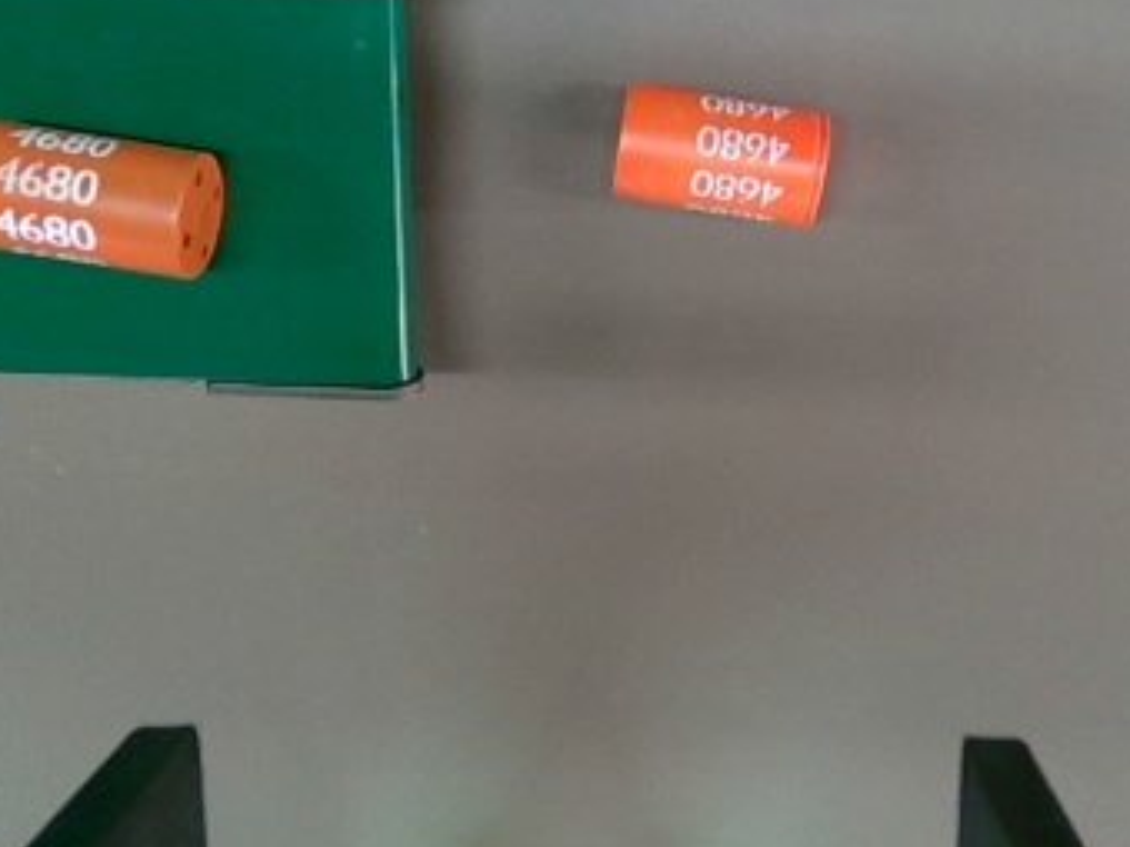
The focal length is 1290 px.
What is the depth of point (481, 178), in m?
0.54
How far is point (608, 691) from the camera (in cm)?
63.0
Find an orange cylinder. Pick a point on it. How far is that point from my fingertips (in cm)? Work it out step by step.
Where the fingertips would meet: pixel (593, 768), depth ≈ 16.4 cm
Orange cylinder: pixel (28, 191), depth ≈ 45.0 cm
Forward = object depth - fingertip depth = 45.0 - 16.4 = 28.6 cm
Right of the fingertips ≈ -21.7 cm
Down from the fingertips ≈ -9.7 cm
Distance = √(forward² + right² + down²) = √(28.6² + (-21.7)² + (-9.7)²) = 37.2 cm
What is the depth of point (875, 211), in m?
0.54
